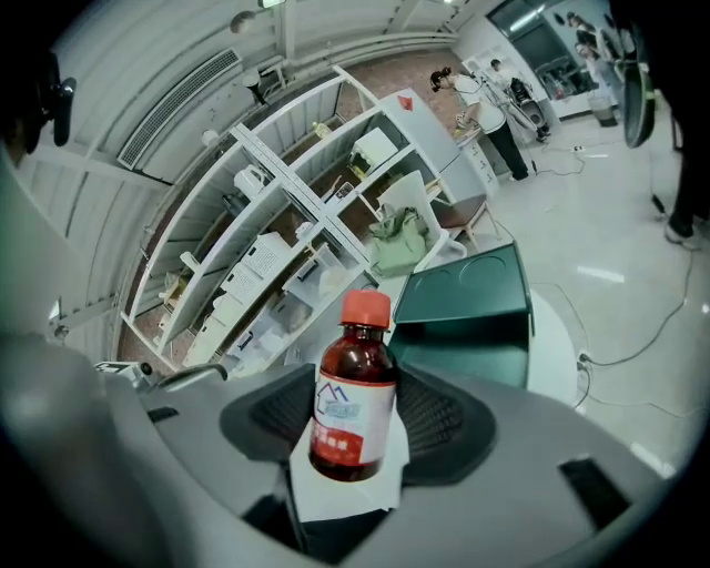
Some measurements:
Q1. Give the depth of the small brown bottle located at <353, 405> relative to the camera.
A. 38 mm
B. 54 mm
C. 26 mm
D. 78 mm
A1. D. 78 mm

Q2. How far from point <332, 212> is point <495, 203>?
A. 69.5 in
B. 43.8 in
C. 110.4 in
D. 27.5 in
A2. A. 69.5 in

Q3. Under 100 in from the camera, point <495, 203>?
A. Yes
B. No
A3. A. Yes

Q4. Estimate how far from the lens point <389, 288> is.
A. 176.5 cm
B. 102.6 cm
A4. B. 102.6 cm

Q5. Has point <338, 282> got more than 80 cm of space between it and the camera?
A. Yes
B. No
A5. A. Yes

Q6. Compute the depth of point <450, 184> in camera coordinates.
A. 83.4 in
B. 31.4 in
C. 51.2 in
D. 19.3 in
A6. C. 51.2 in

